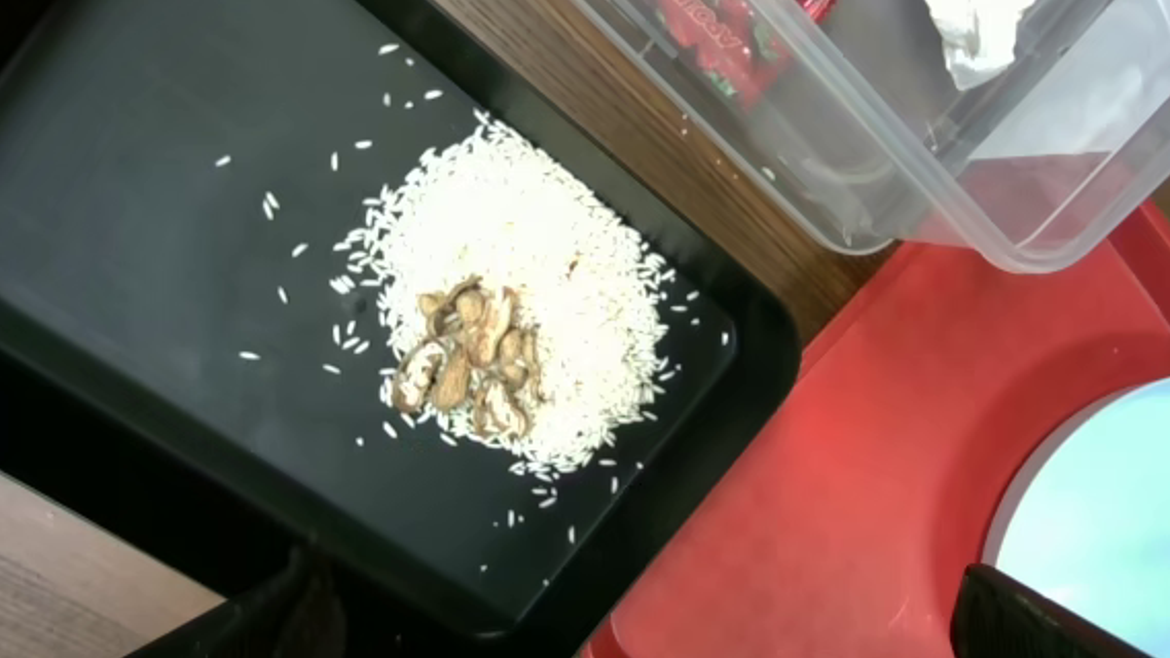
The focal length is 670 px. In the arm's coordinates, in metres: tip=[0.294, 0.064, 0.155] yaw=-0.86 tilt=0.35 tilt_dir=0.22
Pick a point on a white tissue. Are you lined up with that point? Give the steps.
White tissue: pixel (977, 50)
Spot straight below the gripper: (574, 391)
Offset right in the image ≈ 0.139 m
Offset up in the image ≈ 0.122 m
Image right, in the arm's axes = (cos(yaw), sin(yaw)) = (cos(-0.86), sin(-0.86)) = (0.652, -0.758)
Image up, in the arm's axes = (-sin(yaw), cos(yaw)) = (0.758, 0.652)
Move = offset right × image right + offset up × image up = 0.139 × (0.652, -0.758) + 0.122 × (0.758, 0.652) = (0.183, -0.026) m
Goal = tip + move = (0.294, 0.064) + (0.183, -0.026) = (0.477, 0.038) m
Length of the move = √(0.183² + (-0.026)²) = 0.185 m
Lined up (within 0.02 m)? 0.185 ≥ 0.02, so no
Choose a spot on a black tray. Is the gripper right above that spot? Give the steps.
Black tray: pixel (186, 443)
Spot straight below the gripper: (574, 391)
Offset right in the image ≈ -0.137 m
Offset up in the image ≈ -0.018 m
Image right, in the arm's axes = (cos(yaw), sin(yaw)) = (cos(-0.86), sin(-0.86)) = (0.652, -0.758)
Image up, in the arm's axes = (-sin(yaw), cos(yaw)) = (0.758, 0.652)
Move = offset right × image right + offset up × image up = -0.137 × (0.652, -0.758) + (-0.018) × (0.758, 0.652) = (-0.103, 0.092) m
Goal = tip + move = (0.294, 0.064) + (-0.103, 0.092) = (0.191, 0.156) m
Length of the move = √((-0.103)² + 0.092²) = 0.138 m
Lined up (within 0.02 m)? 0.138 ≥ 0.02, so no
